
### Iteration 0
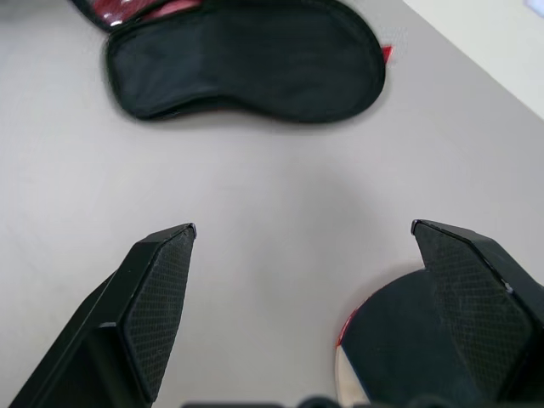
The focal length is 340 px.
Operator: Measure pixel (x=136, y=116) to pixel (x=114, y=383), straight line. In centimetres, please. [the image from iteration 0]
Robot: 24.6
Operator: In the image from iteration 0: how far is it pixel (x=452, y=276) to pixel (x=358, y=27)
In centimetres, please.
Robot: 33.9

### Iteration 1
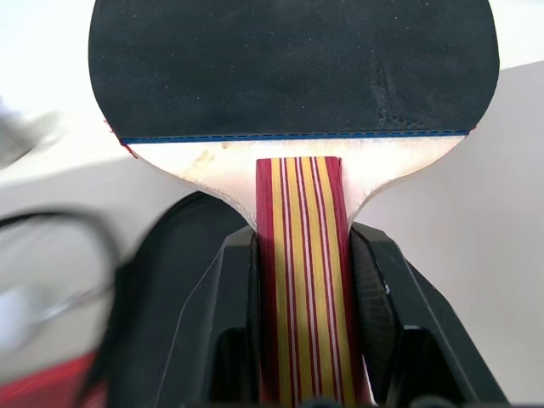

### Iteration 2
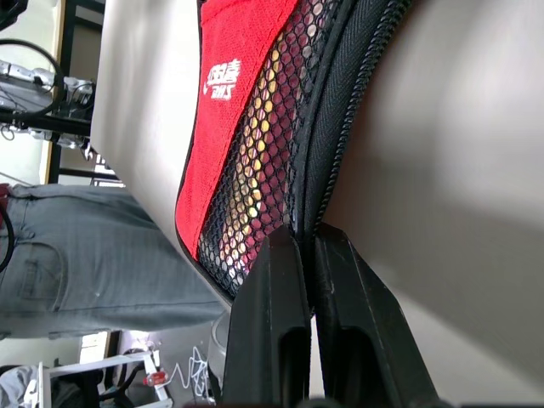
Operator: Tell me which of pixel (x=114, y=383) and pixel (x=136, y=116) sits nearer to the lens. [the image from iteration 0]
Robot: pixel (x=114, y=383)
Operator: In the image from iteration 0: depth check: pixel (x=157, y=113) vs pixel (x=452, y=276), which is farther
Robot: pixel (x=157, y=113)
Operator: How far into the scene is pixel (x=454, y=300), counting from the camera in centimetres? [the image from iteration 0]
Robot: 8.2
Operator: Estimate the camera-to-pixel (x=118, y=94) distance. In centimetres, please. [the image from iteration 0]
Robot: 27.2
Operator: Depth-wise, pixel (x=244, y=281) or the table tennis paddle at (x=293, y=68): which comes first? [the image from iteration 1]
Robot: pixel (x=244, y=281)
